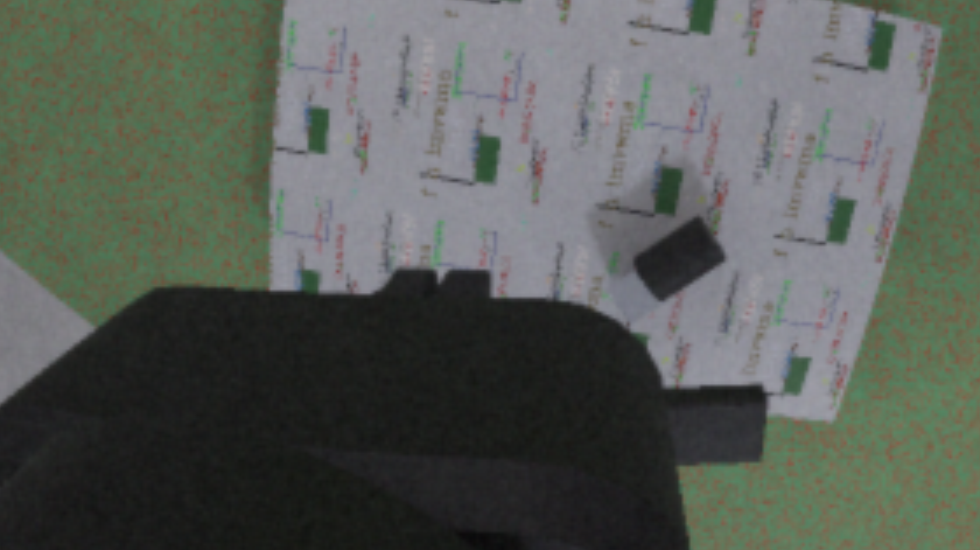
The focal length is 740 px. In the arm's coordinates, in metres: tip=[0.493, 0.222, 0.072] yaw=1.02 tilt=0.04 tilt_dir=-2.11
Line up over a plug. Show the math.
Plug: pixel (666, 267)
Where the gripper would land: (496, 203)
Error right in the picture ~ 0.054 m
Error up in the picture ~ -0.015 m
Picture right, in the arm's axes = (cos(yaw), sin(yaw)) = (cos(1.02), sin(1.02)) = (0.523, 0.852)
Picture up, in the arm's axes = (-sin(yaw), cos(yaw)) = (-0.852, 0.523)
Move = error right * picture right + error up * picture up = 0.054 * (0.523, 0.852) + (-0.015) * (-0.852, 0.523) = (0.041, 0.038) m
Target = tip + move = (0.493, 0.222) + (0.041, 0.038) = (0.534, 0.260) m
Distance to move = sqrt(0.041**2 + 0.038**2) = 0.056 m
Lined up before moving (within 0.02 m)? 0.056 >= 0.02, so no
